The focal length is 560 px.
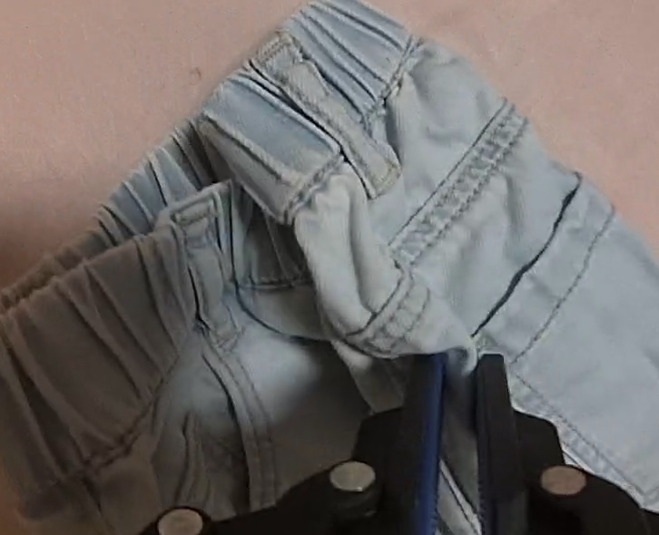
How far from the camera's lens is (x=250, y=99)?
142mm

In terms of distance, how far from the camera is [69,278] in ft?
0.383

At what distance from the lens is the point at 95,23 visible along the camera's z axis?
0.157 metres

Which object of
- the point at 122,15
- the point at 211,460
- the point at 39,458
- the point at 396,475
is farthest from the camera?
the point at 122,15

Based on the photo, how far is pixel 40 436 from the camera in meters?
0.110

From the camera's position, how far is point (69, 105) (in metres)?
0.149

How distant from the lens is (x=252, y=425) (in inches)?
5.65

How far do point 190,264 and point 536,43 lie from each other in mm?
198

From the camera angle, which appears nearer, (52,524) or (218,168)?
(52,524)

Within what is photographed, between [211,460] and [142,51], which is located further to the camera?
[142,51]

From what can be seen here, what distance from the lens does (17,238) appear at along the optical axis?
13.6 cm

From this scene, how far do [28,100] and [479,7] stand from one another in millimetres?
193

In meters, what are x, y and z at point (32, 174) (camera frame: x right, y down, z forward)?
(-0.086, -0.024, 0.141)

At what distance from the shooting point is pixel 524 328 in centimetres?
16.0

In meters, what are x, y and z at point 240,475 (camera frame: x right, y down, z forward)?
(-0.026, 0.055, 0.142)

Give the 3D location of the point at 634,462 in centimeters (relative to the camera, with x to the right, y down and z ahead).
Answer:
(10.5, 7.3, 16.9)

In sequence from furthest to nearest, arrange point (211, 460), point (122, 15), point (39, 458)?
point (122, 15) > point (211, 460) > point (39, 458)

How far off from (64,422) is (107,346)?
0.020m

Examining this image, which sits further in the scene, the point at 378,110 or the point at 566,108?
the point at 566,108

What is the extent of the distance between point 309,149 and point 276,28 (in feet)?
0.234

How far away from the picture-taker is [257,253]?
14.4 cm

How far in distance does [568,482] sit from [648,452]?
5.18 inches

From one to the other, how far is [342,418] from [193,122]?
90 mm
